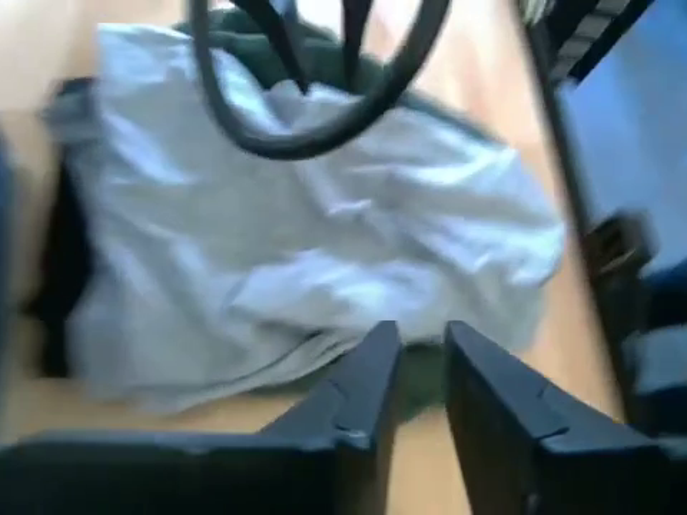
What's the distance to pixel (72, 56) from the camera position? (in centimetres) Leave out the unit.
39.7
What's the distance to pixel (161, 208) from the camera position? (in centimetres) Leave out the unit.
29.7
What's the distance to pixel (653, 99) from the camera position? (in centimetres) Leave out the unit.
170.3
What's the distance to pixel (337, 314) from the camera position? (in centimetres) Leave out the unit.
28.4
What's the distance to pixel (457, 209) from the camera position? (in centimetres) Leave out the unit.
31.9
